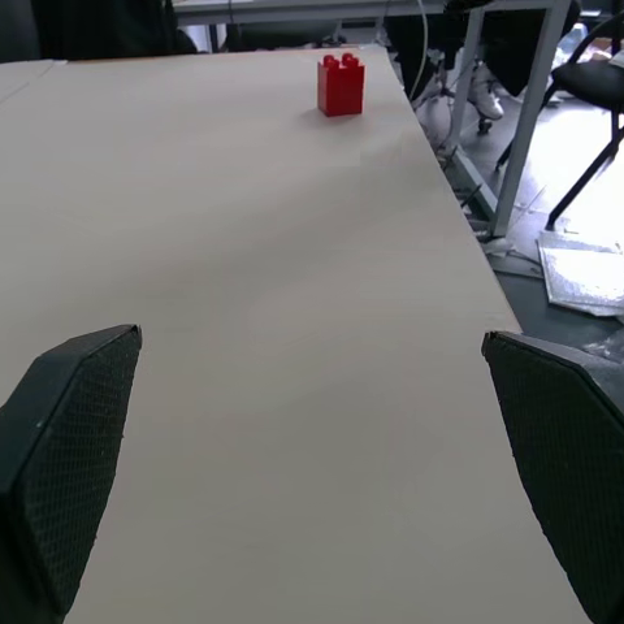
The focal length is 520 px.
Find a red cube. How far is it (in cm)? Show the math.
Position in the image: (338, 78)
Edge pixels: (341, 59), (341, 115)
Apparent size = 115 - 59 = 56 px
Actual size ≈ 4.5 cm
Distance = focal length · actual size / apparent size = 520 · 4.5 / 56 = 41.8 cm
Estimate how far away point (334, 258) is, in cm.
26.8
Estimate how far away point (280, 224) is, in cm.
30.0
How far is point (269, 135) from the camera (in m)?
0.421
